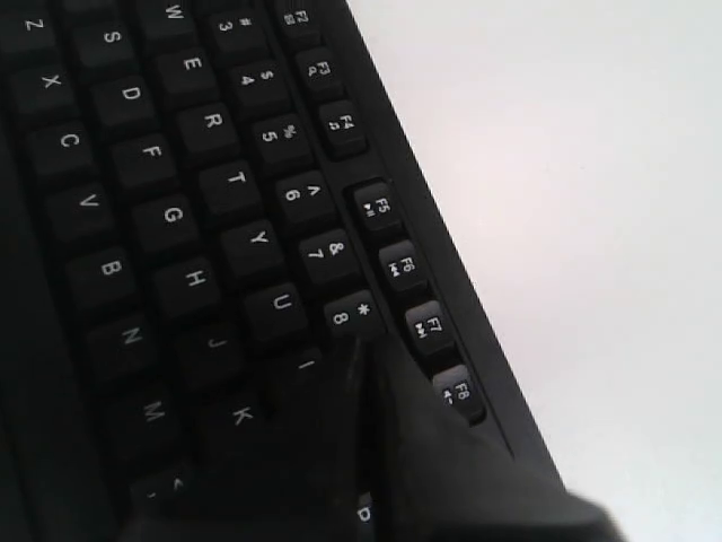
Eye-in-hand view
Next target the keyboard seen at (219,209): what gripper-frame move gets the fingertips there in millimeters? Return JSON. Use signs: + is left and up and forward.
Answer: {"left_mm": 40, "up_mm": 30, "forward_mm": 47}
